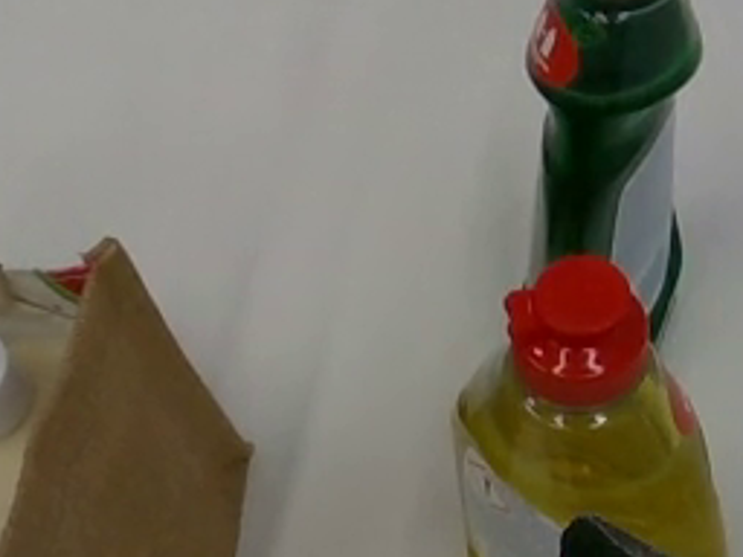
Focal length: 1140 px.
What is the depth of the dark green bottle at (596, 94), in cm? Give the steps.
Actual size ≈ 4.0 cm
Edges: (537, 89), (675, 102)
Size in pixels = sqrt((675 - 537)^2 + (102 - 89)^2) = 139 px
Distance = focal length * actual size / size in pixels = 1140 * 4.0 / 139 = 32.8 cm
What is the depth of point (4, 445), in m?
0.351
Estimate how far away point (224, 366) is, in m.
0.506
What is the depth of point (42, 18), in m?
0.669
